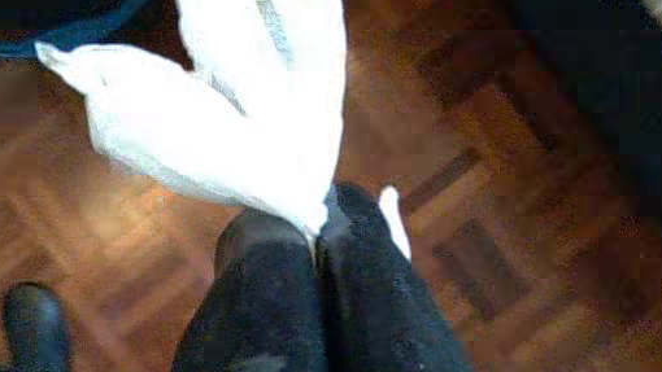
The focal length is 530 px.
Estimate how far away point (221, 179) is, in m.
0.079
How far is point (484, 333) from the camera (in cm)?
74.0
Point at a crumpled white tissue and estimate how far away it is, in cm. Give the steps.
Location: (236, 114)
Edges: (81, 93), (343, 93)
Apparent span = 343 - 81 = 262 px
Actual span ≈ 4.3 cm
Depth = focal length · actual span / apparent span = 530 · 4.3 / 262 = 8.7 cm
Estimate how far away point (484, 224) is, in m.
0.734
